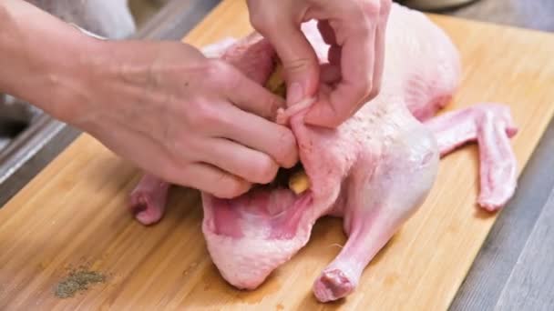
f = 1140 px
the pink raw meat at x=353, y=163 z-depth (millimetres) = 942
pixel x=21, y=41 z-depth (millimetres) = 891
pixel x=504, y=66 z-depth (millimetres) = 1115
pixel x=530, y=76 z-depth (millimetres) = 1097
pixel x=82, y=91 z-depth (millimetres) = 896
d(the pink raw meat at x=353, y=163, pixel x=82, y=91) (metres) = 0.228
